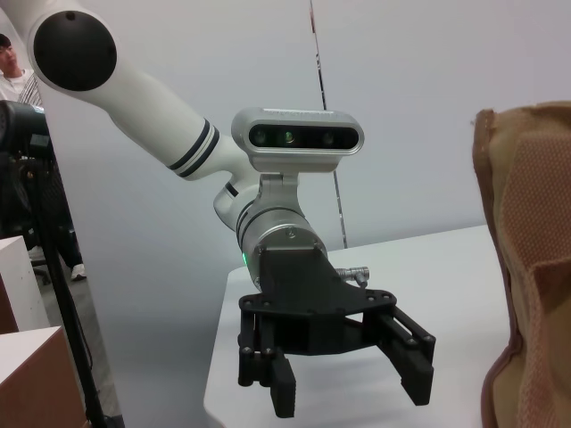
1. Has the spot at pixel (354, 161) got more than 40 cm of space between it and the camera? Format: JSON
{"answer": true}
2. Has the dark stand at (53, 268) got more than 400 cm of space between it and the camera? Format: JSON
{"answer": false}
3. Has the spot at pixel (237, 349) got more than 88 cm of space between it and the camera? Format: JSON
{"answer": false}
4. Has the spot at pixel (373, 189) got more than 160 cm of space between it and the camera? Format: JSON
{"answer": false}
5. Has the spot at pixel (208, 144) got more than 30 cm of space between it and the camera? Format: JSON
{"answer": true}
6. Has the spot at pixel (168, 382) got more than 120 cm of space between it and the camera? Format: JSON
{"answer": false}
